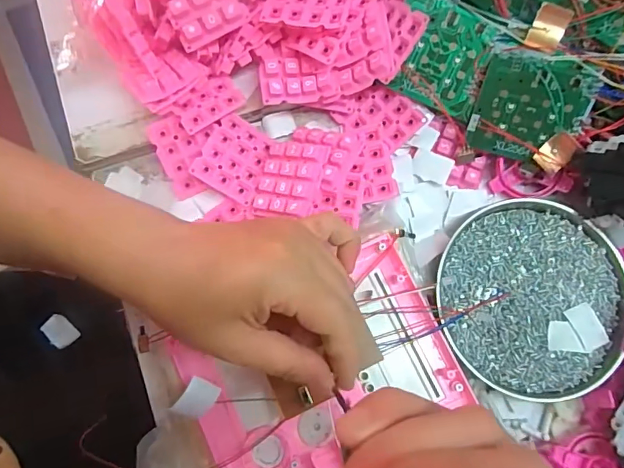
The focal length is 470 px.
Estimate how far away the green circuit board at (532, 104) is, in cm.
33.1
